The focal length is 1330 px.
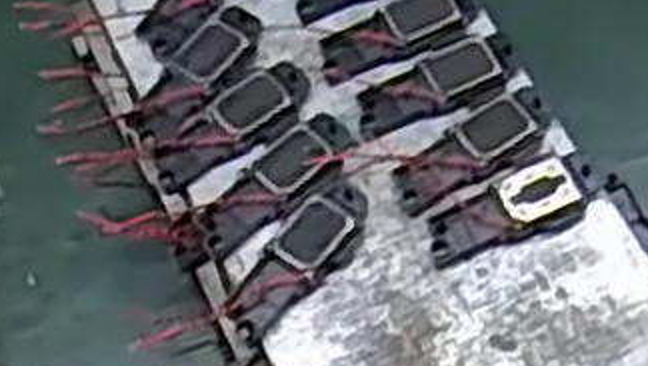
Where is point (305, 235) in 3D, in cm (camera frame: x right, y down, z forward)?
(-0.4, 1.1, 28.0)

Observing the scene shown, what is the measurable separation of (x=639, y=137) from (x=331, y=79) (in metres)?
0.078

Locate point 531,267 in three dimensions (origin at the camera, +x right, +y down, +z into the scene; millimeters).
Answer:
(43, 18, 276)

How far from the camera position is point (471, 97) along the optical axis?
0.966ft

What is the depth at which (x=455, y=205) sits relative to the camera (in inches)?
11.09

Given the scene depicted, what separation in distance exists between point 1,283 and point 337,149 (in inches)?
3.47

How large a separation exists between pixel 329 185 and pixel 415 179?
18 millimetres

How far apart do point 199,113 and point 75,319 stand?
2.21 inches

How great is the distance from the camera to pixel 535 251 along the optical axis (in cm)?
27.7

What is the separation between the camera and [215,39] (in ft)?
1.008

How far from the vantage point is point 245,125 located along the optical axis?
29.5 centimetres

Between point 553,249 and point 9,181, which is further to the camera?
point 9,181

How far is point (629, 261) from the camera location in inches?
10.78

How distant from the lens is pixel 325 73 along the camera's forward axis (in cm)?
30.2

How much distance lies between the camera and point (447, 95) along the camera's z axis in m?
0.295

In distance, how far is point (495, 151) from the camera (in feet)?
0.933

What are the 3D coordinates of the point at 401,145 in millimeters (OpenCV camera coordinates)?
(17, -8, 289)

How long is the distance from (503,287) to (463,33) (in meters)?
0.063

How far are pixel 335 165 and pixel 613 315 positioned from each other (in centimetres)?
6.7

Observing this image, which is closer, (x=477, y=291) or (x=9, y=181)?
(x=477, y=291)
